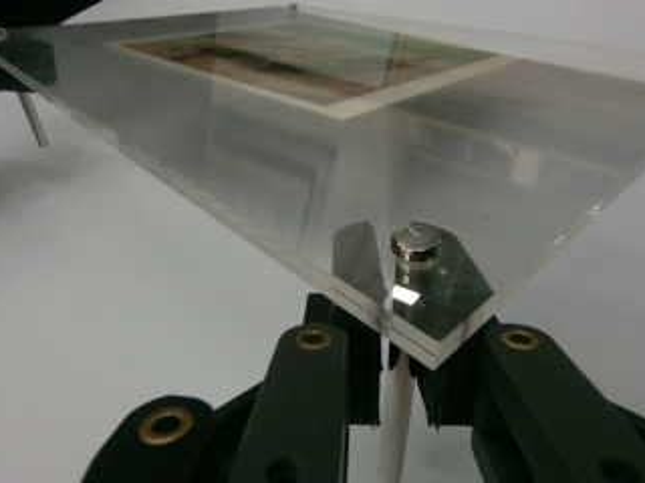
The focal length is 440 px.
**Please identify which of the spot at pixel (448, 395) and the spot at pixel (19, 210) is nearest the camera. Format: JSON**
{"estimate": "spot at pixel (448, 395)"}

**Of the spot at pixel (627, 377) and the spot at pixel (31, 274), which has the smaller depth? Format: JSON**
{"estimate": "spot at pixel (627, 377)"}

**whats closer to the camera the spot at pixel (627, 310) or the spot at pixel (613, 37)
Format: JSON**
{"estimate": "spot at pixel (627, 310)"}

